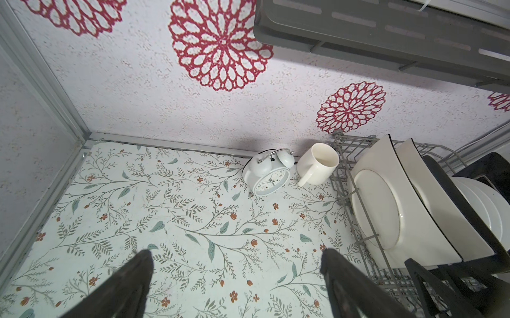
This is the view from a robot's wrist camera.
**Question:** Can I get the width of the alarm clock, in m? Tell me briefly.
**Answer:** I'd put it at 0.122 m.

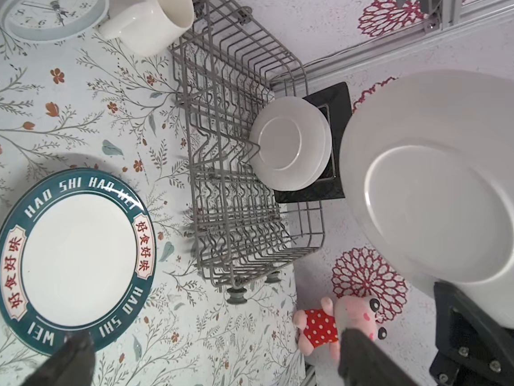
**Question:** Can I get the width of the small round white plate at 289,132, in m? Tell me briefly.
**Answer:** I'd put it at 0.147 m.

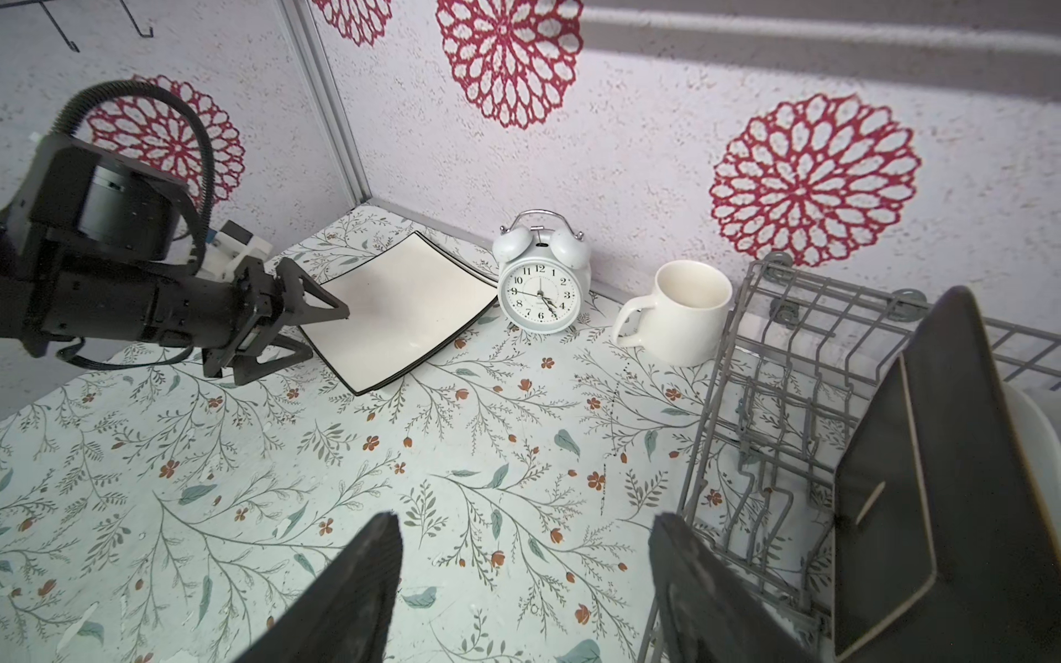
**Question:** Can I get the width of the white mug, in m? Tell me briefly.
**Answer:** I'd put it at 0.094 m.

